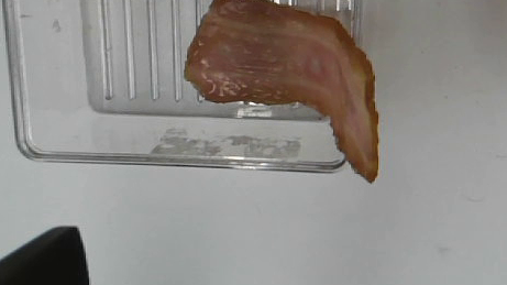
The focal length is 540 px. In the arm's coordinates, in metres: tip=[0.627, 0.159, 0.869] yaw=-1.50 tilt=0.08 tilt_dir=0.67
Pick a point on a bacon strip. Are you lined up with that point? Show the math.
Bacon strip: pixel (286, 72)
Spot straight below the gripper: (313, 107)
Gap right in the image ≈ -0.013 m
Gap up in the image ≈ 0.014 m
Image right, in the arm's axes = (cos(yaw), sin(yaw)) = (cos(-1.50), sin(-1.50)) = (0.071, -0.997)
Image up, in the arm's axes = (-sin(yaw), cos(yaw)) = (0.997, 0.071)
Move = gap right × image right + gap up × image up = -0.013 × (0.071, -0.997) + 0.014 × (0.997, 0.071) = (0.013, 0.014) m
Target = tip + move = (0.627, 0.159) + (0.013, 0.014) = (0.640, 0.173) m
Distance to move = √(0.013² + 0.014²) = 0.019 m
Lined up (within 0.02 m)? 0.019 < 0.02, so yes
